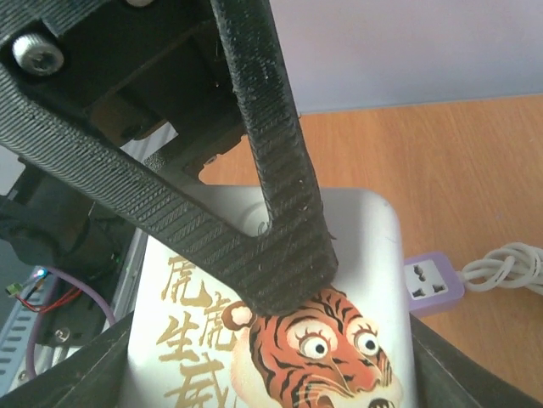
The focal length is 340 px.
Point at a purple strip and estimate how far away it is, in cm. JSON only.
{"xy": [434, 283], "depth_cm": 30.3}
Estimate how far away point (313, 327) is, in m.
0.062
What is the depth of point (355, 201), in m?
0.072
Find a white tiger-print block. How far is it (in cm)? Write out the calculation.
Location: (339, 340)
Endpoints: (231, 367), (379, 345)
Size in pixels = sqrt((379 - 231)^2 + (367 - 345)^2) = 150 px
True size ≈ 2.8 cm
Depth = focal length * true size / size in pixels = 340 * 2.8 / 150 = 6.3 cm
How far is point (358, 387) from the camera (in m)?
0.058
